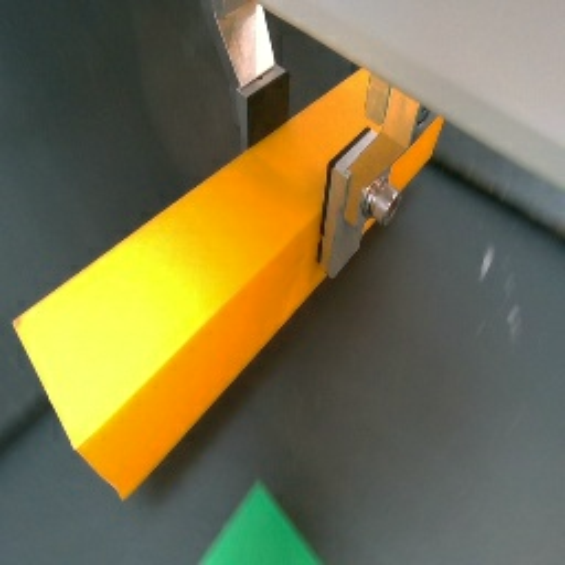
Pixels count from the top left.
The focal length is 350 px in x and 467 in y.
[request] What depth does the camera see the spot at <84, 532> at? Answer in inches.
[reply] 5.0 inches
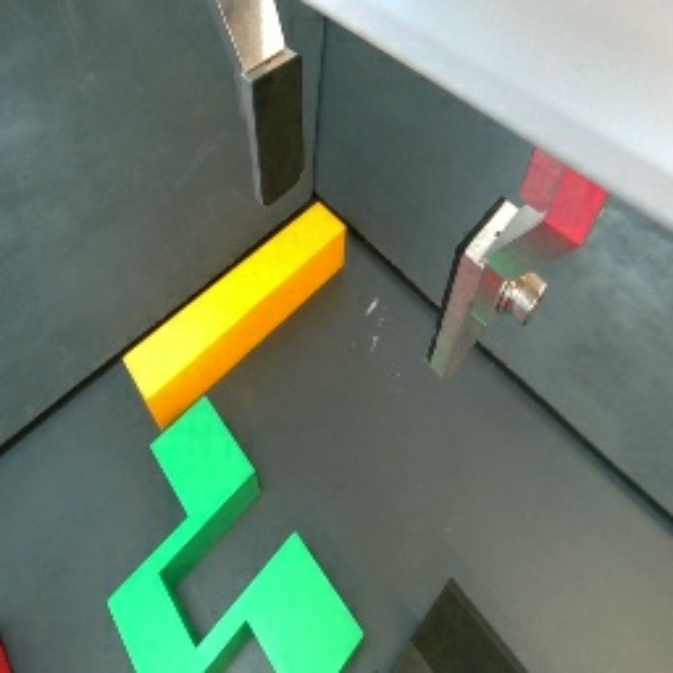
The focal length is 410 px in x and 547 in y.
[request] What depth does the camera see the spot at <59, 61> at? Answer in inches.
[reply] 12.3 inches
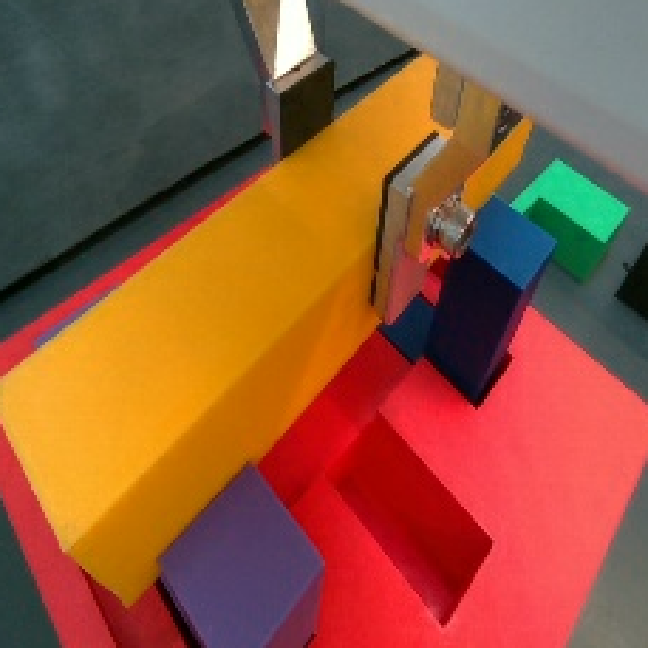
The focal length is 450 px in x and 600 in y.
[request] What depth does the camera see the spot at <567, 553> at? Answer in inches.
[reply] 6.8 inches
